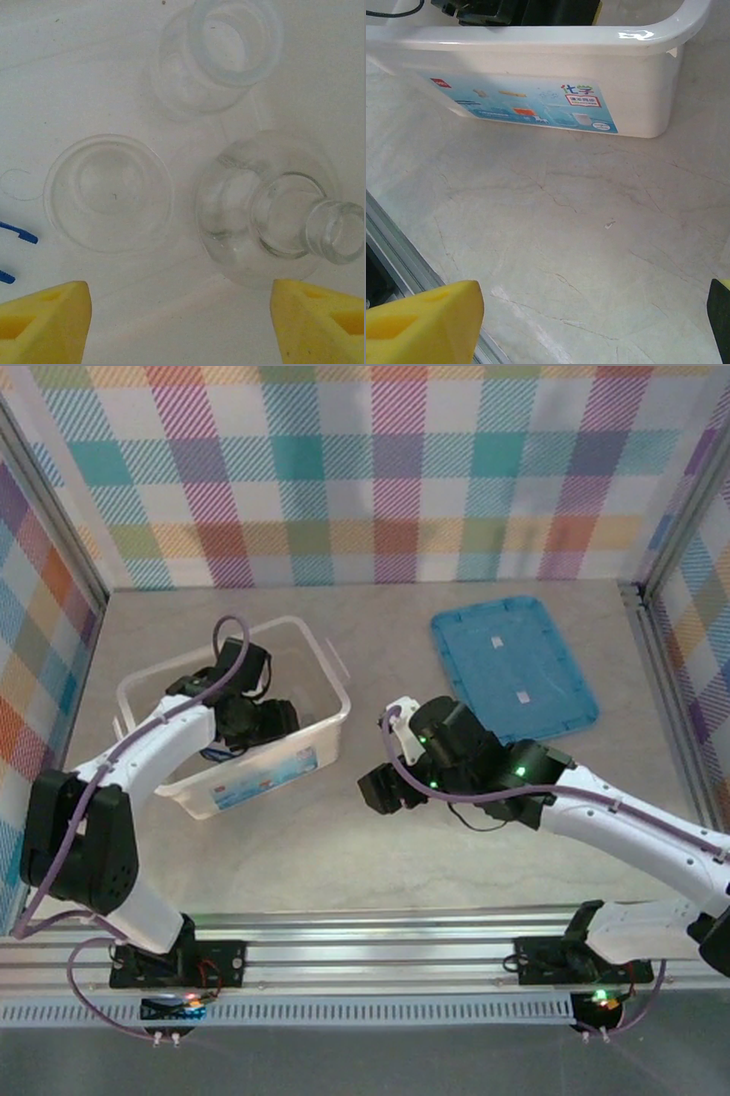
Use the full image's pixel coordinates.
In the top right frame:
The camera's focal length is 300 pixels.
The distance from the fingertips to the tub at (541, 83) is 19.1 cm.
